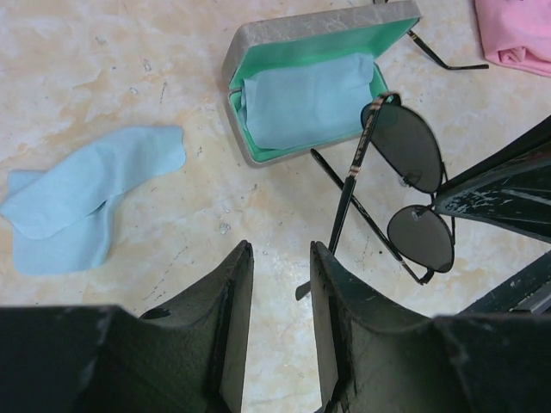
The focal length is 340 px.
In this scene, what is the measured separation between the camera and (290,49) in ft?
0.792

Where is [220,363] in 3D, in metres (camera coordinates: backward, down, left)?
(-0.069, 0.032, 0.012)

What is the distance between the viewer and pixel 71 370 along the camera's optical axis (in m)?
0.031

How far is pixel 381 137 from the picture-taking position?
19.2 centimetres

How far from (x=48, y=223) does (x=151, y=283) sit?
0.080 m

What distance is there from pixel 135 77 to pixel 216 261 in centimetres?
16.0

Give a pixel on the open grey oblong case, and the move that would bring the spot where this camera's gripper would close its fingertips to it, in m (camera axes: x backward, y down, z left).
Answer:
[318,26], offset (-0.081, -0.144, -0.026)

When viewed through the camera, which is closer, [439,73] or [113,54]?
[113,54]

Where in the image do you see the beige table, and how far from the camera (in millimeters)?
[129, 69], 265 millimeters

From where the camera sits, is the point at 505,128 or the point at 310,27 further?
the point at 505,128

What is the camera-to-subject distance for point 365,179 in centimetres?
32.2

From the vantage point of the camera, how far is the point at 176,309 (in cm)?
7.8

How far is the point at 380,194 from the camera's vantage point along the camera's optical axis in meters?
0.325

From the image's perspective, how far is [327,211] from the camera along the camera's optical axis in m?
0.303

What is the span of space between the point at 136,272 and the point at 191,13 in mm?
223

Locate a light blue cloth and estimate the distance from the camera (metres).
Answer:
(301, 107), 0.303 metres

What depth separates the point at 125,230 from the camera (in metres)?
0.245

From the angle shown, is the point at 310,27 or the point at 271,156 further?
the point at 271,156

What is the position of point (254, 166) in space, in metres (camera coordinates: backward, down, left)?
(-0.287, -0.034, 0.022)

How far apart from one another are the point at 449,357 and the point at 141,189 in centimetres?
25.4
